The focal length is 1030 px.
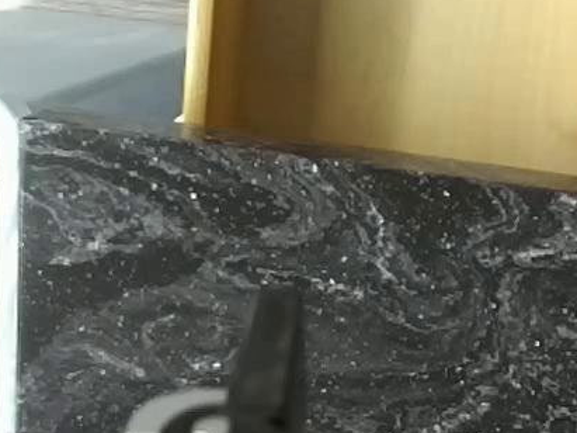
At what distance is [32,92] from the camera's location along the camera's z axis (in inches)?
28.16

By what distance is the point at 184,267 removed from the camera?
47.9 centimetres

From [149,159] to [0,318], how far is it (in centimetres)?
11.7

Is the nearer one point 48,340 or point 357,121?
point 48,340

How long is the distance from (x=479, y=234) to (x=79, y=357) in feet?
0.653

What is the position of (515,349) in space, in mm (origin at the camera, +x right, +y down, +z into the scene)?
(103, 60, 459)

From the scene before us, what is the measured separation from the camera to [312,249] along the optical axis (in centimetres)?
46.4

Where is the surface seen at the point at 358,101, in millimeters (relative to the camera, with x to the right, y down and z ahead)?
(41, -65, 586)

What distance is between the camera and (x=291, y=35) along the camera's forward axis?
23.03 inches

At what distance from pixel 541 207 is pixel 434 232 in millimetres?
48

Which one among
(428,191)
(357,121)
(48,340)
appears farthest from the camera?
(357,121)

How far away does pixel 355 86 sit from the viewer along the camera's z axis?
1.918 ft

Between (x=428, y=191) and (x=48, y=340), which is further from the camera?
(x=48, y=340)

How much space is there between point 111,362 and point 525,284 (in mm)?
198

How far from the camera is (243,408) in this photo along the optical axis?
0.123m

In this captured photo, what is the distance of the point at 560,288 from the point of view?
17.61 inches

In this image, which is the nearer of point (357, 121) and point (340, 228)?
point (340, 228)

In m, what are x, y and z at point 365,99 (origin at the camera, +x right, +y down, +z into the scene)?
(0.044, -0.067, 0.585)

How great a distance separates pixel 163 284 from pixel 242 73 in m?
0.146

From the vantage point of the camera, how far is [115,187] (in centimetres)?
47.6

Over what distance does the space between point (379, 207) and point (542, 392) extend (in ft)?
0.374

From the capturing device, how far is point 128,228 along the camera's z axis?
479mm

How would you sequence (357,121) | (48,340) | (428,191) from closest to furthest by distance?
(428,191) → (48,340) → (357,121)
